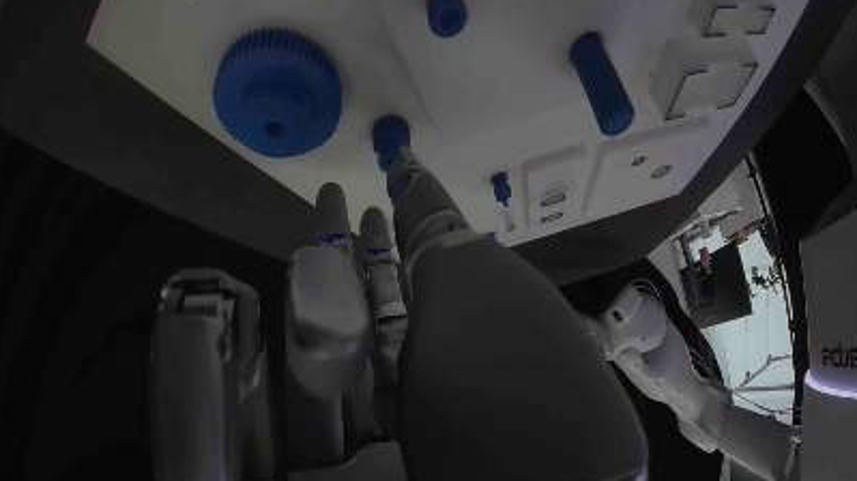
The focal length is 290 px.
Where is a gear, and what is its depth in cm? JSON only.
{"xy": [276, 89], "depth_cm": 10.1}
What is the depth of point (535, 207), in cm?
26.3
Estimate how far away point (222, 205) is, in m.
0.189
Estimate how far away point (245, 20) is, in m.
0.085
